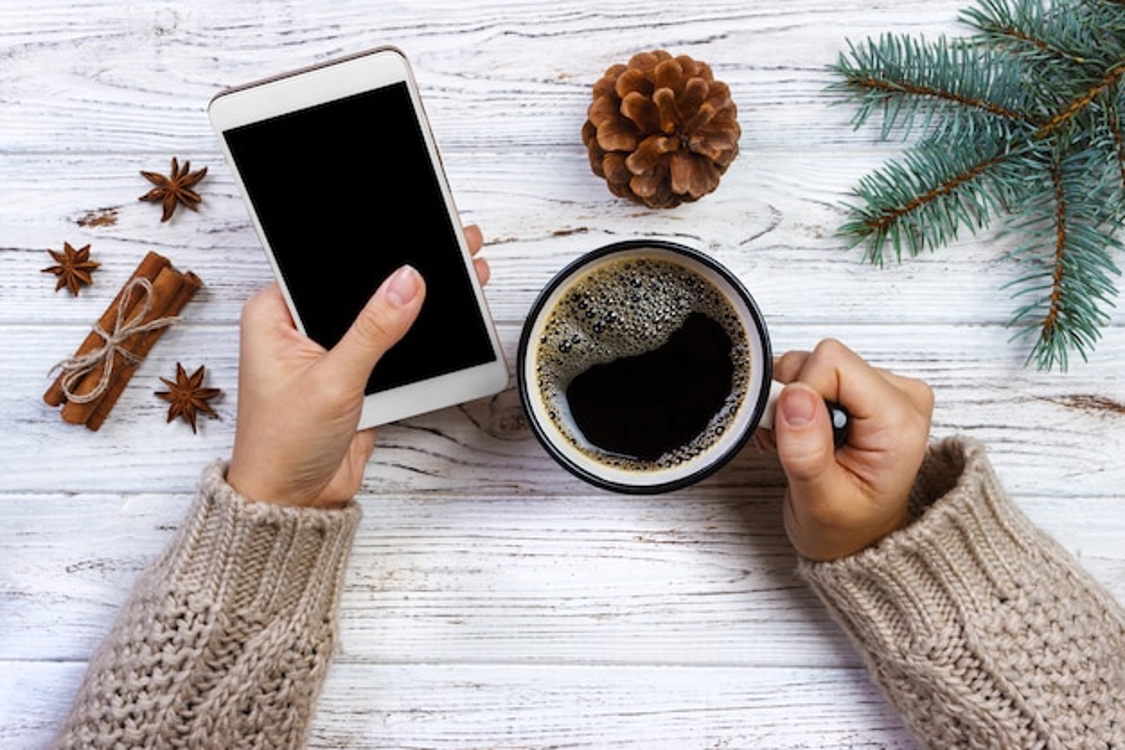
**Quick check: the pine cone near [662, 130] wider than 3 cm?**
yes

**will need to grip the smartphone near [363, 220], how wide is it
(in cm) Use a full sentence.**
To fit around the smartphone near [363, 220], the fingers should spread 7.2 cm.

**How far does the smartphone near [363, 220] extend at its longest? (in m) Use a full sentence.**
Tip to tip, the smartphone near [363, 220] measures about 0.137 m.

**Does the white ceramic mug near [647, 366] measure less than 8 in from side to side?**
yes

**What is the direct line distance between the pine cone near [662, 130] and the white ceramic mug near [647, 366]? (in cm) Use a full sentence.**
The actual distance between the pine cone near [662, 130] and the white ceramic mug near [647, 366] is close to 9.0 cm.

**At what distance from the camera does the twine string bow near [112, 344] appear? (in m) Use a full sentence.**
In this image, the depth of the twine string bow near [112, 344] is roughly 0.557 m.

